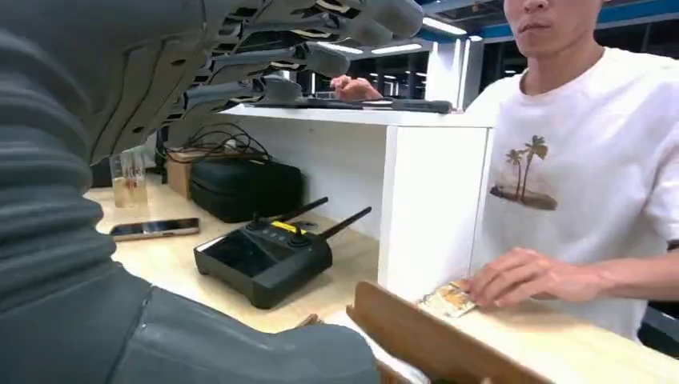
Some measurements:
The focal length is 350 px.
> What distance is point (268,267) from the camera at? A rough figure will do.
0.42m
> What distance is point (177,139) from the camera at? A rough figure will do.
0.93m
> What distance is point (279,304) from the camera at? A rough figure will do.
0.42m
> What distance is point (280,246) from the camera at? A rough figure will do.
0.45m
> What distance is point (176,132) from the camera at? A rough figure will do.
0.94m
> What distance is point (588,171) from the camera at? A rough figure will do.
0.48m
